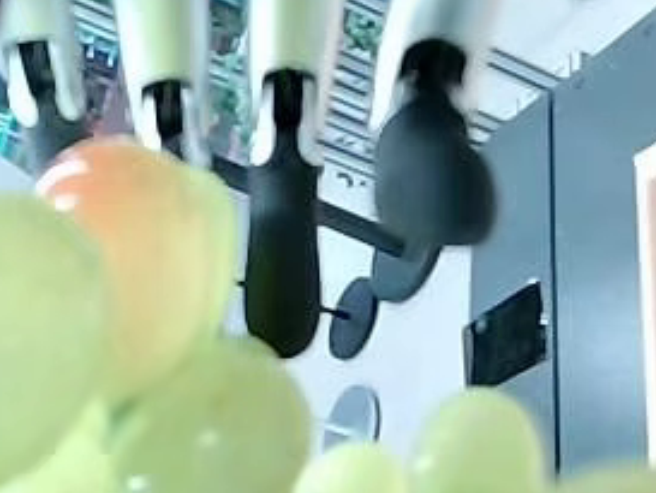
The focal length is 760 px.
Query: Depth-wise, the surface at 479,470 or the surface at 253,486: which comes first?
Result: the surface at 253,486
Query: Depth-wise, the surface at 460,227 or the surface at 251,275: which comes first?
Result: the surface at 460,227
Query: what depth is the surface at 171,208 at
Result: about 9.5 centimeters
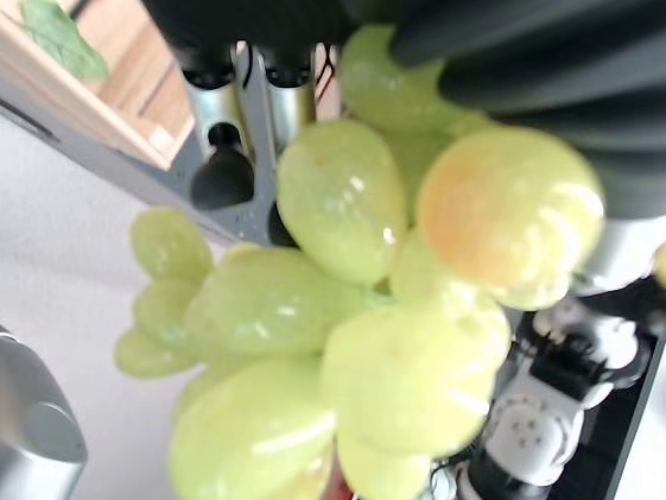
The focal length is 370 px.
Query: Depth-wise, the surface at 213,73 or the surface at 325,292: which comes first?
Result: the surface at 325,292
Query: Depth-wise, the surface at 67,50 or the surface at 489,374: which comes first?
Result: the surface at 489,374
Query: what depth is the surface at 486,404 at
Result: about 7.1 centimeters
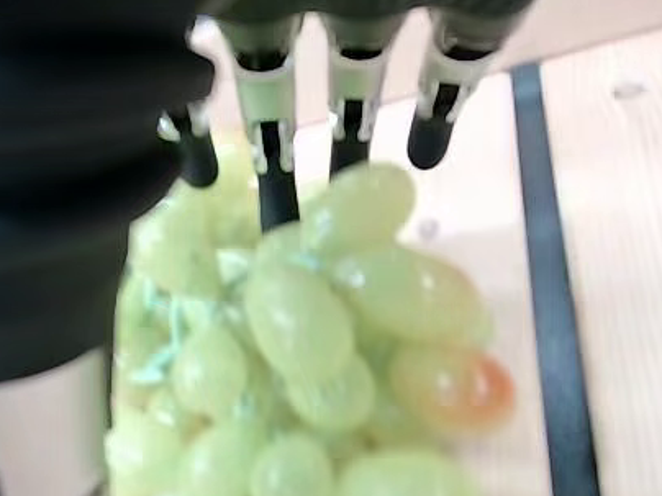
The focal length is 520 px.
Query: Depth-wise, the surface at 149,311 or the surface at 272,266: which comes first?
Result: the surface at 272,266
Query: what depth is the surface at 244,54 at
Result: about 12.7 centimeters
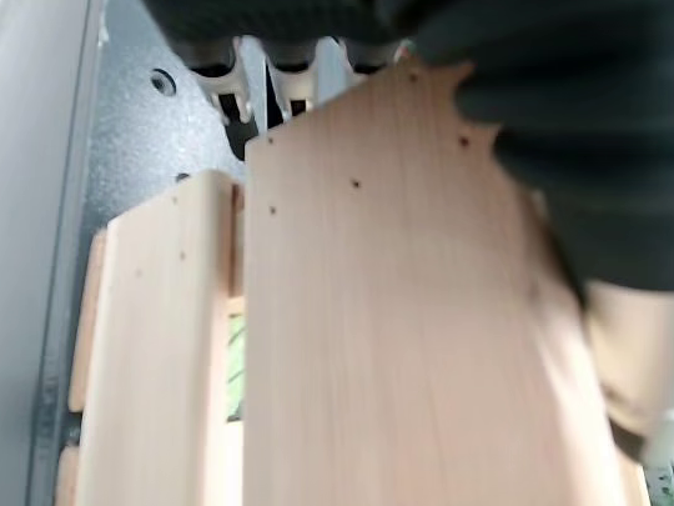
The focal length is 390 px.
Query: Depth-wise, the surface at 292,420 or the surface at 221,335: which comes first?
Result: the surface at 292,420
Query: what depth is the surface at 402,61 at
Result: about 9.1 centimeters
